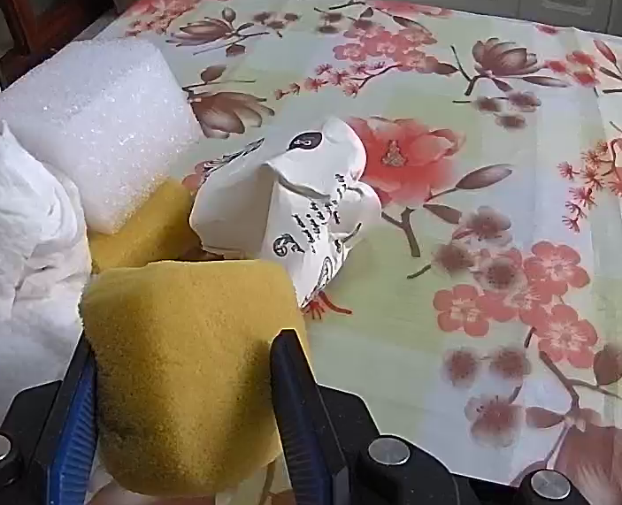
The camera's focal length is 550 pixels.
**Question:** Depth reading at the bigger white foam block at pixel (95, 133), in millimetres? Answer in JSON.
**Answer:** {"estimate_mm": 178}

**Question:** What's the distance from my viewpoint to the yellow sponge at pixel (192, 363), in millimetres? Answer in JSON.
**Answer:** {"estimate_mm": 99}

**Question:** Roughly how far is the crumpled printed paper bag at pixel (297, 205) from the bigger white foam block at pixel (95, 133) in the actual scene, in millimetres? Answer in JSON.
**Answer:** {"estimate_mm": 75}

**Question:** How far is the crumpled white paper towel at pixel (15, 249) from me, looking through this camera, in millimetres? Answer in JSON.
**Answer:** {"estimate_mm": 148}

**Question:** What's the as-the-crow-flies distance from the crumpled white paper towel at pixel (15, 249) to the yellow sponge at pixel (192, 363), in millimetres? Answer in JSON.
**Answer:** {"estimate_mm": 86}

**Question:** What is the distance between the camera and the point at (116, 439), in millimetres? Answer in JSON.
**Answer:** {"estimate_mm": 102}

**Question:** Given the point at (400, 231) and the crumpled printed paper bag at pixel (297, 205), return the one closer to the camera. Answer in JSON.
**Answer:** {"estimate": "crumpled printed paper bag at pixel (297, 205)"}

**Question:** Which is further into the scene, the point at (135, 107) or the point at (599, 151)? Answer in JSON.
**Answer:** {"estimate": "point at (599, 151)"}

